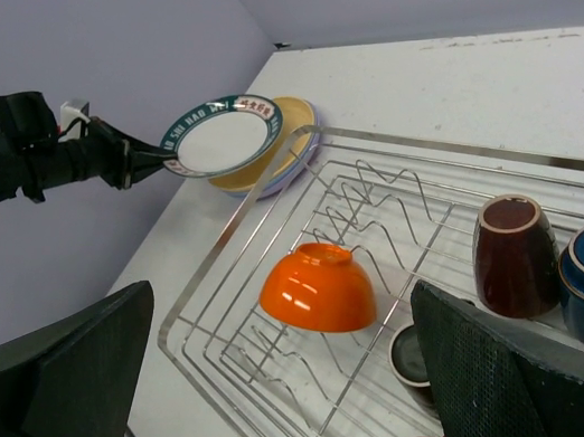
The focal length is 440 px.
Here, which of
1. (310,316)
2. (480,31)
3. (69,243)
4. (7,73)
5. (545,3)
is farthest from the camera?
(69,243)

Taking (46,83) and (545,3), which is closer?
(545,3)

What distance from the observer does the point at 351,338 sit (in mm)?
467

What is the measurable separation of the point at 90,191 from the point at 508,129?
68.4 centimetres

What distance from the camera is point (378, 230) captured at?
521 millimetres

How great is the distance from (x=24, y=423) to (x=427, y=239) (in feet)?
1.463

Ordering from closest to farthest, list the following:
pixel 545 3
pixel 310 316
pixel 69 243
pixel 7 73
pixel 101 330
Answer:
1. pixel 101 330
2. pixel 310 316
3. pixel 545 3
4. pixel 7 73
5. pixel 69 243

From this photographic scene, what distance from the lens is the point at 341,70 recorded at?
742 mm

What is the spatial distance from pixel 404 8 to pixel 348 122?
21.2 centimetres

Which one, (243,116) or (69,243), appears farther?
(69,243)

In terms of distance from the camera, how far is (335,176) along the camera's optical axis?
61.4 cm

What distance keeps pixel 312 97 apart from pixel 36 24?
45.5 cm

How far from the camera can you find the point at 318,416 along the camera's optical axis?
44.0 cm

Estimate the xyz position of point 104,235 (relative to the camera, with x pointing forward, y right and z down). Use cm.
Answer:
(83.3, -35.9, 3.2)

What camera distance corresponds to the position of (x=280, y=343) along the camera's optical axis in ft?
1.695

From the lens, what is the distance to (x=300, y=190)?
642mm

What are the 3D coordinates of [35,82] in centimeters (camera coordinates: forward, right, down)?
(70.1, -41.5, -22.1)

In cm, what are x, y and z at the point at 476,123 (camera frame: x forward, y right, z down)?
(52.3, 21.7, -11.2)

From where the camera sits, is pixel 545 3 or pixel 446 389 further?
pixel 545 3

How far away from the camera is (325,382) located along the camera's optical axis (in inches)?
17.97

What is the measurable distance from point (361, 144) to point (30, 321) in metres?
0.661

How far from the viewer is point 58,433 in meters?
0.085

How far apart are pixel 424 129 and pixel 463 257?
0.198m
